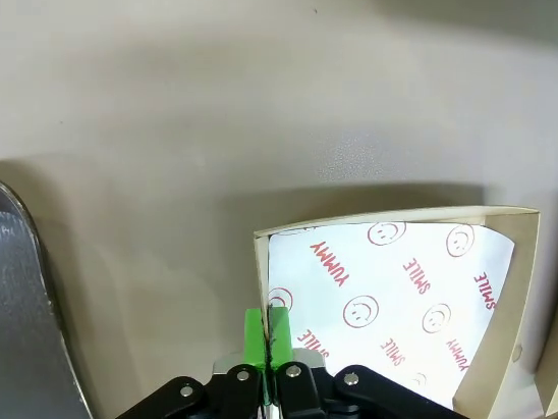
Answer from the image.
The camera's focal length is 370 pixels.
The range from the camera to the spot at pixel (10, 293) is 152 millimeters.
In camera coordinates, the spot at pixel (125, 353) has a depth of 167 millimeters.
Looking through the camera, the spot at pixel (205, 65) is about 142 millimeters away.
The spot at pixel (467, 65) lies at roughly 151 millimeters from the camera.
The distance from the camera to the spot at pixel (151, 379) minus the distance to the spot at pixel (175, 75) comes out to 30 millimeters.
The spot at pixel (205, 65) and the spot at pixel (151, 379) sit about 157 millimeters from each other.
